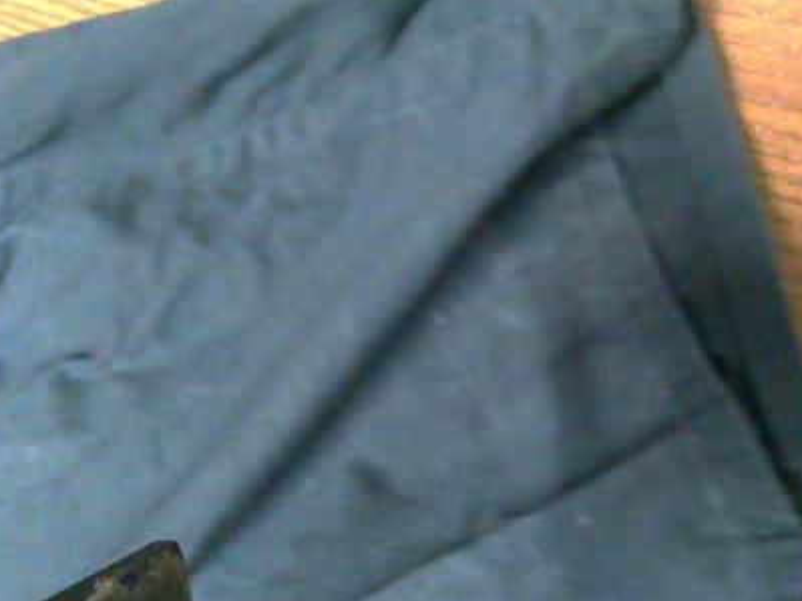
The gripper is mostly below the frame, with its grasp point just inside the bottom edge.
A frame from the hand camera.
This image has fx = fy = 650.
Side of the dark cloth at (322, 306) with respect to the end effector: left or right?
left
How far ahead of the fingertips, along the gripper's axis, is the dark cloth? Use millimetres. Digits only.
127
